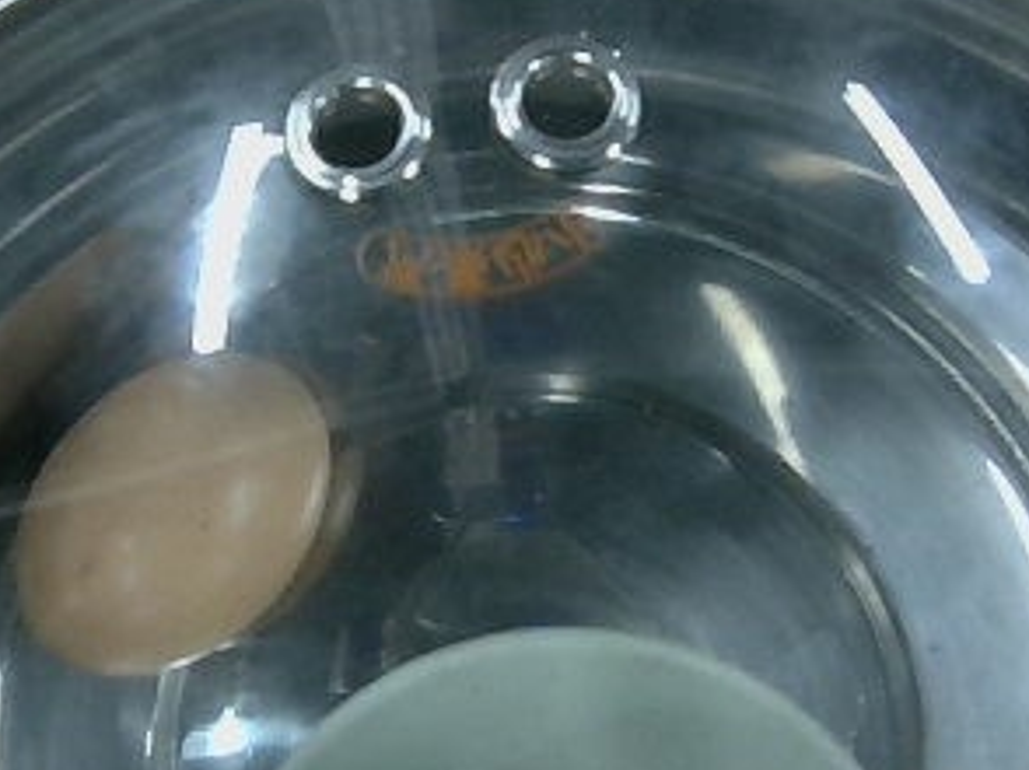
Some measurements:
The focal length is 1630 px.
Query: Trimming the picture from its right side, which would disappear sooner: the tan oval egg near 176,502 or the lid near 901,467?
[A] the tan oval egg
[B] the lid
Result: B
Query: In the picture, is moving to the tan oval egg near 176,502 from the centre a move towards or away from the right edge?
[A] towards
[B] away from
Result: B
Query: To centre the lid near 901,467 in the photo, should the camera be panned left or right?
[A] left
[B] right
Result: B
